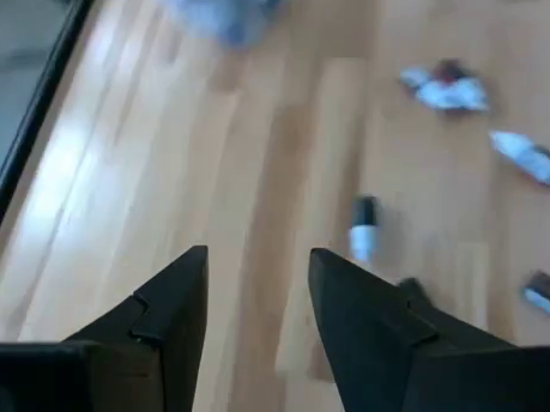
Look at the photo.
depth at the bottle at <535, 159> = 26.6 centimetres
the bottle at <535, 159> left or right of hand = Right
